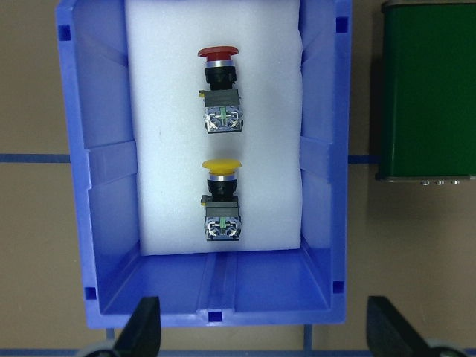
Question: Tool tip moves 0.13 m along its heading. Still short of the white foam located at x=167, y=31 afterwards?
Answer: Yes

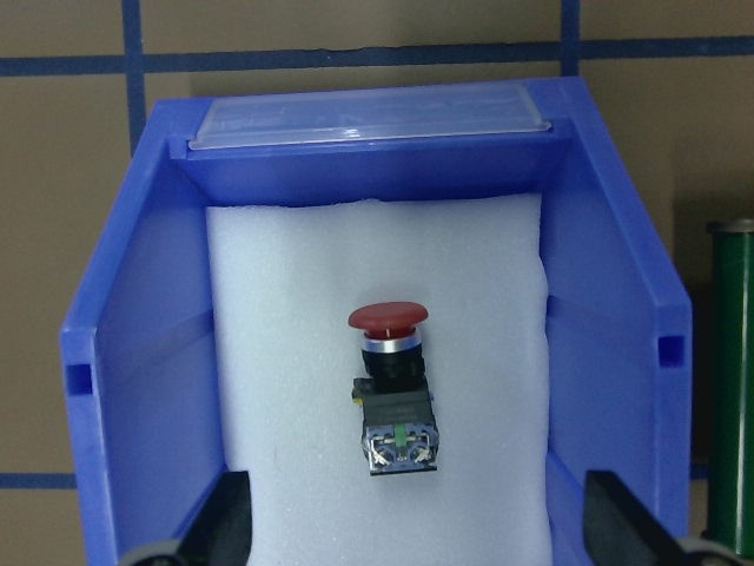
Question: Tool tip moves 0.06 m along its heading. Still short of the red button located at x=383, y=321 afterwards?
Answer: Yes

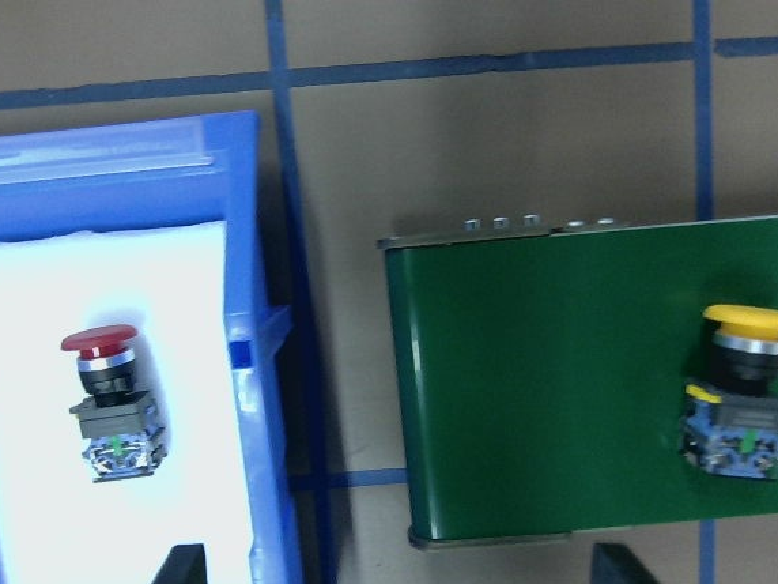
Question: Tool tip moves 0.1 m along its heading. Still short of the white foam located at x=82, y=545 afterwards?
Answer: Yes

